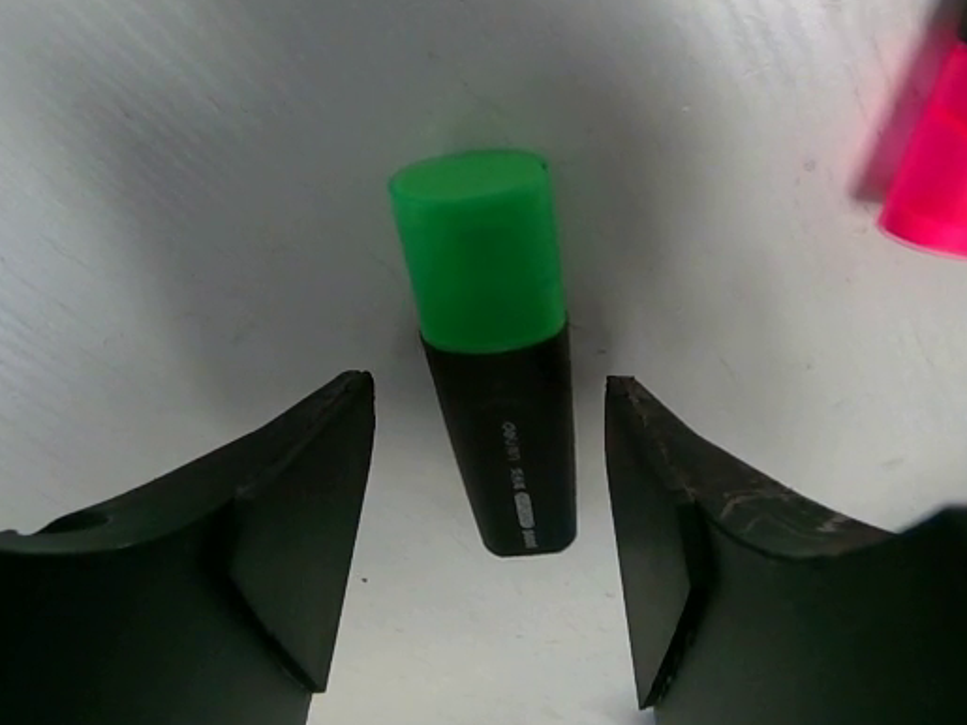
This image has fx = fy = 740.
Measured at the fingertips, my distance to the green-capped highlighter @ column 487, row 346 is 2 cm.
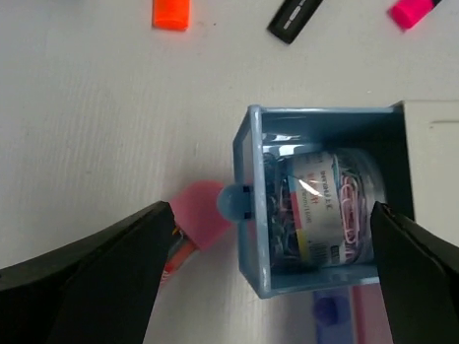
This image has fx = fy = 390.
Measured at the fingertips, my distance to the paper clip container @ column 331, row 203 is 3 cm.
